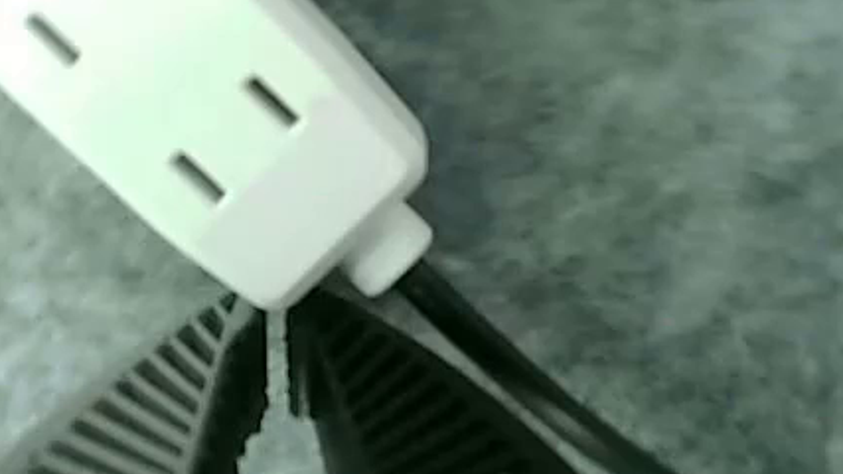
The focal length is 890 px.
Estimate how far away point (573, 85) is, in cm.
10.1
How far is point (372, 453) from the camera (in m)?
0.09
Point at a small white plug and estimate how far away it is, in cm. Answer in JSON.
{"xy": [149, 36], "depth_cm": 9.4}
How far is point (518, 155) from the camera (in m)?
0.10
